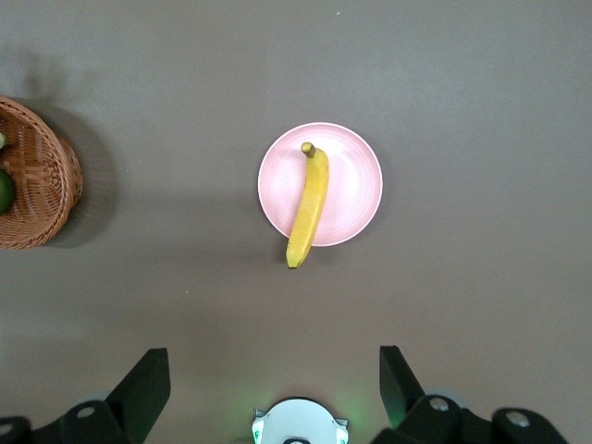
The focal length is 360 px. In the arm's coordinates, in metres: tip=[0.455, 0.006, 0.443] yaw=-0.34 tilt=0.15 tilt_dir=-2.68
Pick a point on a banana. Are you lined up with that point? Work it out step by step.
Banana: at (313, 198)
Going straight down, the gripper lands at: (315, 204)
Gap right in the image ≈ -0.004 m
Gap up in the image ≈ 0.008 m
Image right, in the arm's axes = (cos(yaw), sin(yaw)) = (cos(-0.34), sin(-0.34)) = (0.943, -0.333)
Image up, in the arm's axes = (-sin(yaw), cos(yaw)) = (0.333, 0.943)
Move = gap right × image right + gap up × image up = -0.004 × (0.943, -0.333) + 0.008 × (0.333, 0.943) = (-0.001, 0.009) m
Target = tip + move = (0.455, 0.006) + (-0.001, 0.009) = (0.454, 0.015) m
Length of the move = √((-0.001)² + 0.009²) = 0.009 m
Lined up (within 0.02 m)? 0.009 < 0.02, so yes
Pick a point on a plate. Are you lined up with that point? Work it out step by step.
Plate: at (354, 191)
Going straight down, the gripper lands at: (315, 204)
Gap right in the image ≈ 0.062 m
Gap up in the image ≈ 0.016 m
Image right, in the arm's axes = (cos(yaw), sin(yaw)) = (cos(-0.34), sin(-0.34)) = (0.943, -0.333)
Image up, in the arm's axes = (-sin(yaw), cos(yaw)) = (0.333, 0.943)
Move = gap right × image right + gap up × image up = 0.062 × (0.943, -0.333) + 0.016 × (0.333, 0.943) = (0.064, -0.006) m
Target = tip + move = (0.455, 0.006) + (0.064, -0.006) = (0.519, 0.000) m
Length of the move = √(0.064² + (-0.006)²) = 0.064 m
Lined up (within 0.02 m)? 0.064 ≥ 0.02, so no
